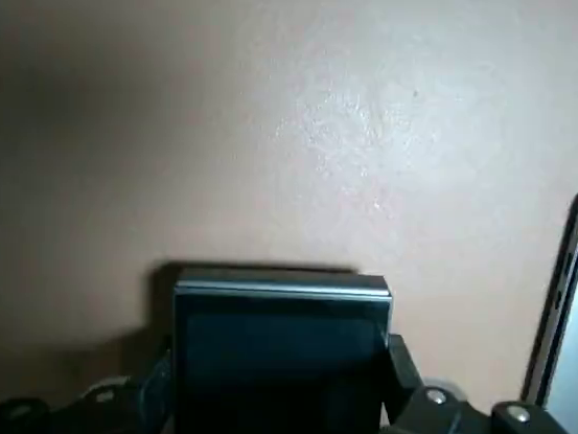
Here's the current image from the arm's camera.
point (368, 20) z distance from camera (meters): 0.137
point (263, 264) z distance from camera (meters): 0.155
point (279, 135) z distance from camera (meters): 0.145
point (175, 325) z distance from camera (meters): 0.128
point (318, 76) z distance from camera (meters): 0.141
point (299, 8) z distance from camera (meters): 0.137
